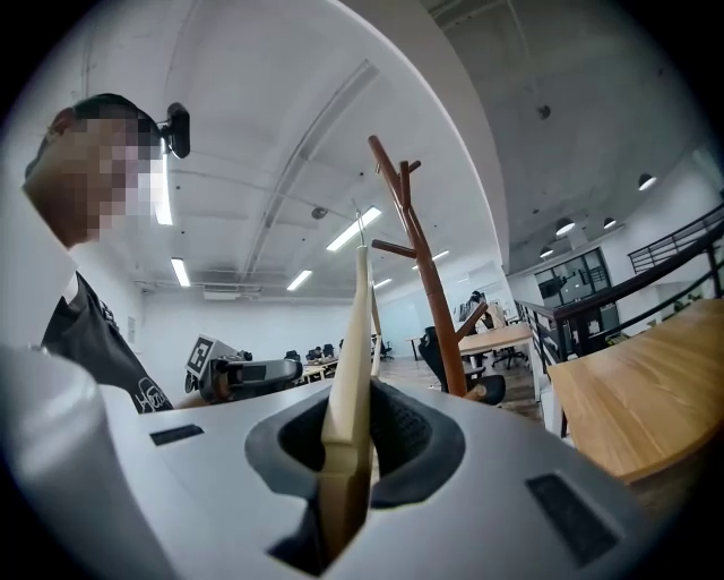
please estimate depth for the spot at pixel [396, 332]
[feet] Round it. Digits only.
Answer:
18
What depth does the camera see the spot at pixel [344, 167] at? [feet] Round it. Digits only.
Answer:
7
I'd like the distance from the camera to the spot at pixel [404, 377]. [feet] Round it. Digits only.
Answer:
12
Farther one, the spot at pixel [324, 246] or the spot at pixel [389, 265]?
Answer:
spot at pixel [389, 265]
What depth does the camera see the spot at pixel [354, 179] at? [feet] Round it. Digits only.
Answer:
8
